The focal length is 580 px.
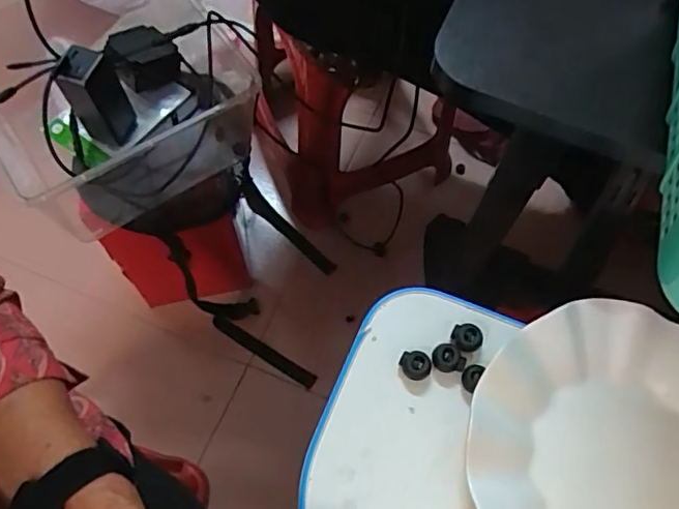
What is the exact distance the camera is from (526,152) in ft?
1.206

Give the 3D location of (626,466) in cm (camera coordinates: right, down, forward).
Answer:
(17.0, 12.5, 34.3)

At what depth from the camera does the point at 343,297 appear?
1.091m

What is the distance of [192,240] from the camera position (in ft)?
2.972

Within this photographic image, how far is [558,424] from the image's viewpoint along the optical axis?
34.7 centimetres

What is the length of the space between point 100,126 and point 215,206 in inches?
7.13

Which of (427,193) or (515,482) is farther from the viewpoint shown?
(427,193)

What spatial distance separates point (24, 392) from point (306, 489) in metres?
0.173

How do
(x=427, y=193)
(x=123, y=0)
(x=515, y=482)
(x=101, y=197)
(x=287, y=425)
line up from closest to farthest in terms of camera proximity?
1. (x=515, y=482)
2. (x=101, y=197)
3. (x=287, y=425)
4. (x=427, y=193)
5. (x=123, y=0)

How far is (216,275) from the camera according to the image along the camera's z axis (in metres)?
1.010

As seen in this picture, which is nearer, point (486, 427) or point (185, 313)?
point (486, 427)

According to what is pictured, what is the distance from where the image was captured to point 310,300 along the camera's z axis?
1102 mm

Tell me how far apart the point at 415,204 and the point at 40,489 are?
37.21 inches

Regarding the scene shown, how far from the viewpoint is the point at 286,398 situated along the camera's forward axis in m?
1.016

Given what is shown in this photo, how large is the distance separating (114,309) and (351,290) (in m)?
0.441

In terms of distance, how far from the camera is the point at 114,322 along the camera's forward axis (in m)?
1.060

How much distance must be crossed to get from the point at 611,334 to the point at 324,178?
71.4 cm

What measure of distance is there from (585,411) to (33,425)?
0.321 m

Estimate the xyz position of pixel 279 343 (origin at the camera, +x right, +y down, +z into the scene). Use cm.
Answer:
(-11.1, 16.7, 108.0)

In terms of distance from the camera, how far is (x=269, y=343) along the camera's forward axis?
1082 millimetres

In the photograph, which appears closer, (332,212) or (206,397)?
(206,397)

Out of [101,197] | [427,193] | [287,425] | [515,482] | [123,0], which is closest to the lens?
[515,482]

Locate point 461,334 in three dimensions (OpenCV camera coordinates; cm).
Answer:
(7.6, 5.0, 36.3)
